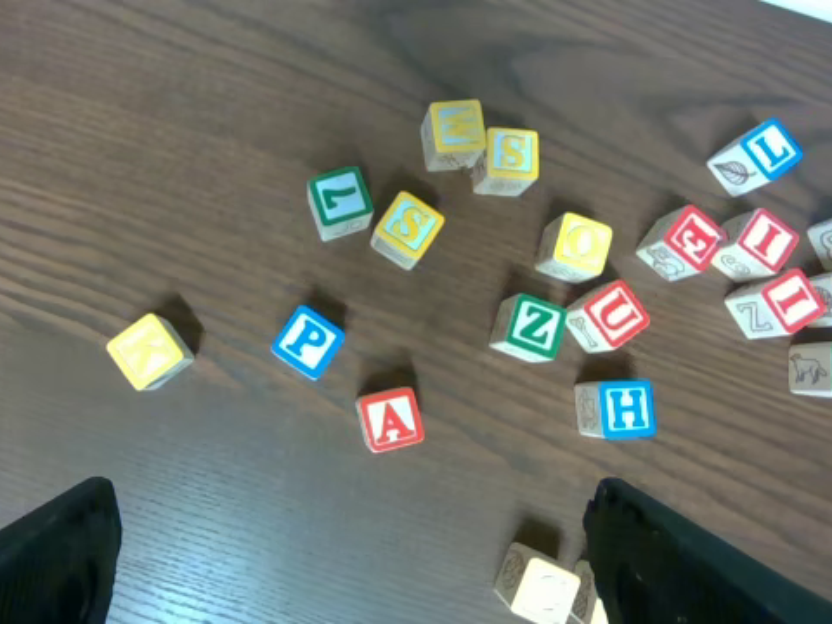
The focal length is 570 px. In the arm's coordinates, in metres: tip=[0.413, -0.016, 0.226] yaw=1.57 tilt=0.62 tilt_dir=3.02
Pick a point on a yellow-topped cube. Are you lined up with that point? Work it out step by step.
Yellow-topped cube: pixel (505, 172)
Going straight down, the gripper lands at: (310, 435)
Offset right in the image ≈ 0.108 m
Offset up in the image ≈ 0.150 m
Image right, in the arm's axes = (cos(yaw), sin(yaw)) = (cos(1.57), sin(1.57)) = (0.001, 1.000)
Image up, in the arm's axes = (-sin(yaw), cos(yaw)) = (-1.000, 0.001)
Move = offset right × image right + offset up × image up = 0.108 × (0.001, 1.000) + 0.150 × (-1.000, 0.001) = (-0.150, 0.108) m
New position = tip + move = (0.413, -0.016) + (-0.150, 0.108) = (0.263, 0.092) m
Length of the move = √((-0.150)² + 0.108²) = 0.185 m
Lined up (within 0.02 m)? 0.185 ≥ 0.02, so no
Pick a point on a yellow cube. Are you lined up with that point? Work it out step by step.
Yellow cube: pixel (408, 227)
Going straight down, the gripper lands at: (310, 435)
Offset right in the image ≈ 0.051 m
Offset up in the image ≈ 0.115 m
Image right, in the arm's axes = (cos(yaw), sin(yaw)) = (cos(1.57), sin(1.57)) = (0.001, 1.000)
Image up, in the arm's axes = (-sin(yaw), cos(yaw)) = (-1.000, 0.001)
Move = offset right × image right + offset up × image up = 0.051 × (0.001, 1.000) + 0.115 × (-1.000, 0.001) = (-0.115, 0.051) m
New position = tip + move = (0.413, -0.016) + (-0.115, 0.051) = (0.298, 0.035) m
Length of the move = √((-0.115)² + 0.051²) = 0.126 m
Lined up (within 0.02 m)? 0.126 ≥ 0.02, so no
